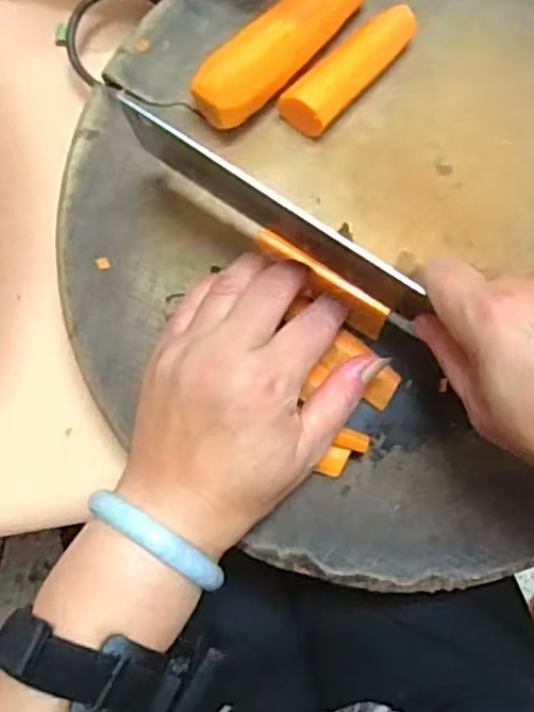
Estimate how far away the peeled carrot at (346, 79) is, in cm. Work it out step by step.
Edges: (290, 126), (409, 7)
Physical size ≈ 8.8 cm
Size in the image = sqrt((409 - 290)^2 + (126 - 7)^2) = 168 px
Focal length ≈ 710 px
Depth = focal length * physical size / size in the image = 710 * 8.8 / 168 = 37.2 cm
